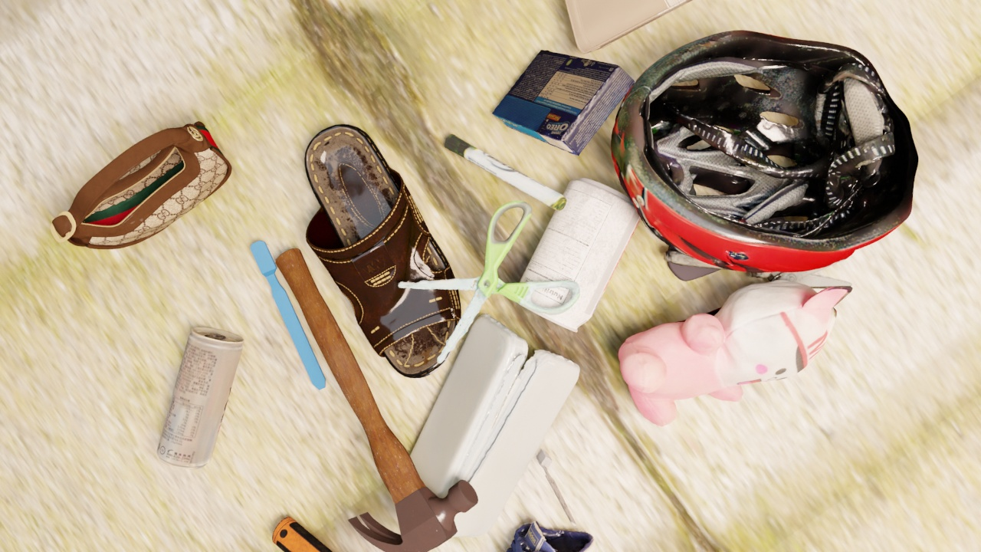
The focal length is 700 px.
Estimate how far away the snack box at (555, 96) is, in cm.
65.3
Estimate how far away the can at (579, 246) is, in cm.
68.7
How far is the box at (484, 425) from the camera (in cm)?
70.5
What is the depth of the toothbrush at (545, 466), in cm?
64.2
